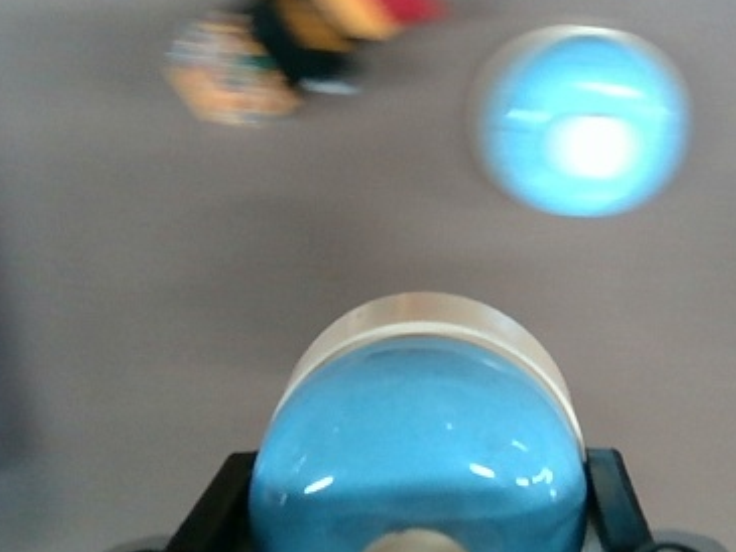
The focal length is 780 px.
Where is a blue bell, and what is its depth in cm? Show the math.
Location: (416, 472)
Endpoints: (251, 485), (585, 485)
Size in pixels = 585 - 251 = 334 px
Actual size ≈ 5.5 cm
Distance = focal length * actual size / size in pixels = 780 * 5.5 / 334 = 12.8 cm
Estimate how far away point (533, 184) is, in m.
0.24
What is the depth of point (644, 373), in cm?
29.9
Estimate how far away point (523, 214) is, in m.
0.28
